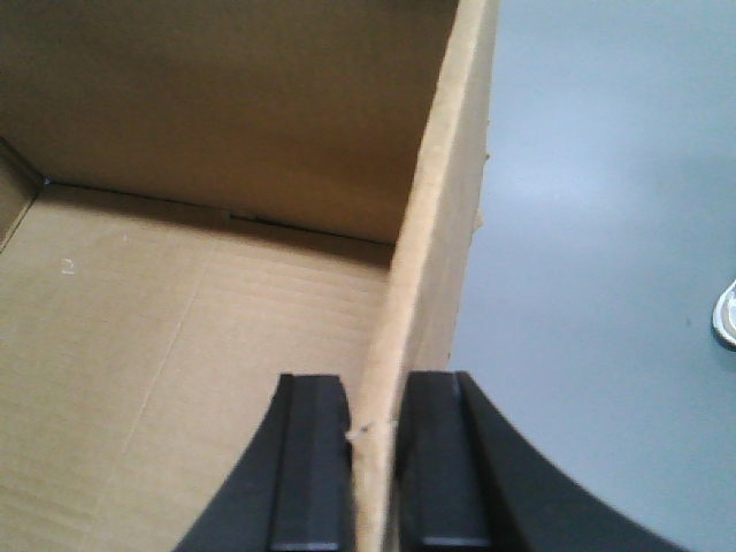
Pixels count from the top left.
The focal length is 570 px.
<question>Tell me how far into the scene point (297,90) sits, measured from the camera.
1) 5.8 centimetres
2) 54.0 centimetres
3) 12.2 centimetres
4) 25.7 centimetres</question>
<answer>4</answer>
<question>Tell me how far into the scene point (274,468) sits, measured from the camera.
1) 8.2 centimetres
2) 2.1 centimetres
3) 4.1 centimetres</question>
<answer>1</answer>
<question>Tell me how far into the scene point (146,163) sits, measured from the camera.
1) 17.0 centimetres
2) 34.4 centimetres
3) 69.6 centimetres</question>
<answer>2</answer>
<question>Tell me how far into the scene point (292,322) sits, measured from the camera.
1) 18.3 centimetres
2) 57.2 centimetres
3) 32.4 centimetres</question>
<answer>3</answer>
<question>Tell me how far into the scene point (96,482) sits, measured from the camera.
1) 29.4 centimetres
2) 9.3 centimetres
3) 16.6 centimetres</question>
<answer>1</answer>
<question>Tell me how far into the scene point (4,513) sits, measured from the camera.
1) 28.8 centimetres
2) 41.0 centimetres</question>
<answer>1</answer>
